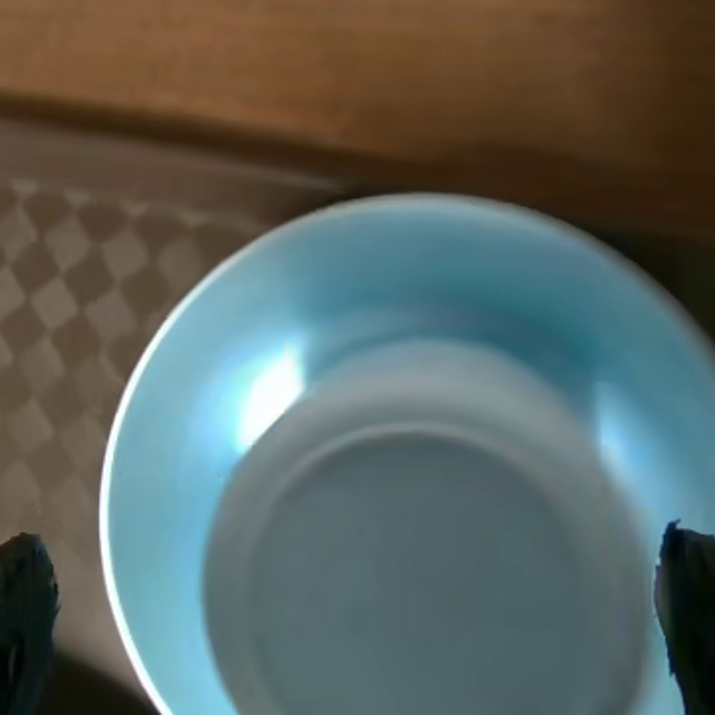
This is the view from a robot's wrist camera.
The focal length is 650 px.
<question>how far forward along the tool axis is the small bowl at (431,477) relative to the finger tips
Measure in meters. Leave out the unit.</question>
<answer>0.057</answer>
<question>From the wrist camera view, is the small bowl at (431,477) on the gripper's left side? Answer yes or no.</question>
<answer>no</answer>
